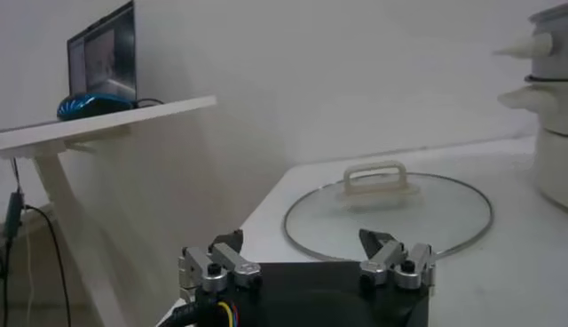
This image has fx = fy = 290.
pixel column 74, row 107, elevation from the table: 23.3 centimetres
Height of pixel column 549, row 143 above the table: 7.7 centimetres
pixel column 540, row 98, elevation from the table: 13.1 centimetres
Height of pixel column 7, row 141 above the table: 20.7 centimetres
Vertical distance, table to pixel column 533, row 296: 0.0 centimetres
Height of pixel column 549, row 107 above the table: 12.1 centimetres
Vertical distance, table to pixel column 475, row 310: 0.0 centimetres
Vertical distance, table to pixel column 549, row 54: 17.5 centimetres
